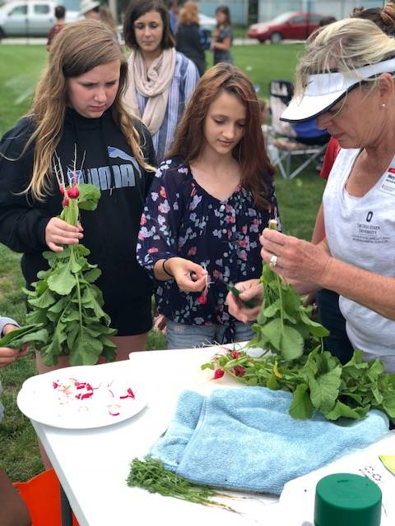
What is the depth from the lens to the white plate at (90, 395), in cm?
202.5
